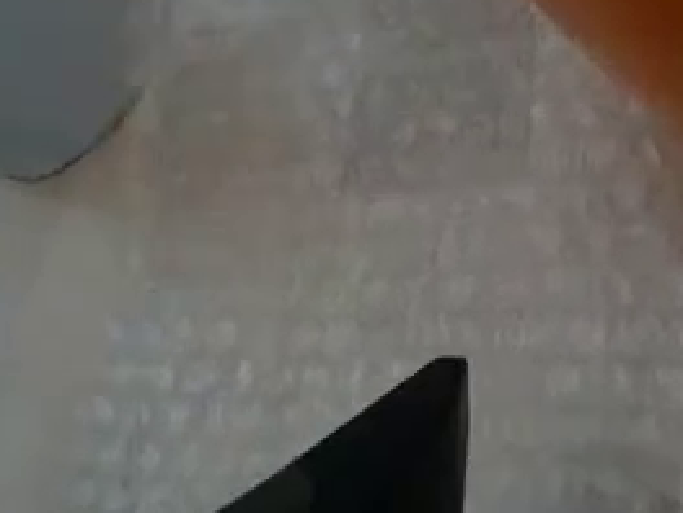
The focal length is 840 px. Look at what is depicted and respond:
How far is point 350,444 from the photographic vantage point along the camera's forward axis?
0.080 metres

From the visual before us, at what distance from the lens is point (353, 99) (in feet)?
0.639

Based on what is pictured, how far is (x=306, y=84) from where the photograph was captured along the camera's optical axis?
0.205 metres

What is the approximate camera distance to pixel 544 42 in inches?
6.73

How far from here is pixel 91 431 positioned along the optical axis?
8.06 inches

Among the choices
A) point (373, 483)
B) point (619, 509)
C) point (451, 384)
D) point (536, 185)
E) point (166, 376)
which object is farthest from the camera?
point (166, 376)

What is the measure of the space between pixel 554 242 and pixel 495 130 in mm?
29

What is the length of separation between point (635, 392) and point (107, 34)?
0.529 feet

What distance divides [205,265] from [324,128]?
0.136 ft

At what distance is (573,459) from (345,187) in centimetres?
7.9

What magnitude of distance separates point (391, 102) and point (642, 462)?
9.6 centimetres

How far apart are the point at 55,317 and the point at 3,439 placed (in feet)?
0.100

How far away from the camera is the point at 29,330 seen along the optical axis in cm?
22.8

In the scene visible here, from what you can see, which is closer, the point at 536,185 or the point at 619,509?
the point at 619,509

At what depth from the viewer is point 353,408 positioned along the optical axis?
16.8 centimetres

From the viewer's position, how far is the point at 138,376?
0.664 feet

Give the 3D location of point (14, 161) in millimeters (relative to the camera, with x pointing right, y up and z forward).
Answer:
(-81, 24, 236)

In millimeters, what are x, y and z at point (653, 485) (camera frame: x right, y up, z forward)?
(51, -38, 130)

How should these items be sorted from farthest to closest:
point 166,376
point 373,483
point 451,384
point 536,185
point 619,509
point 166,376 > point 536,185 > point 619,509 > point 451,384 > point 373,483

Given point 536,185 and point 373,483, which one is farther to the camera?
point 536,185

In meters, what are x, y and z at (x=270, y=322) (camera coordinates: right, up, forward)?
(-0.014, -0.014, 0.186)

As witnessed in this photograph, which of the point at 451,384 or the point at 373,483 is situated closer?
the point at 373,483

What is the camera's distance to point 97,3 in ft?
0.736
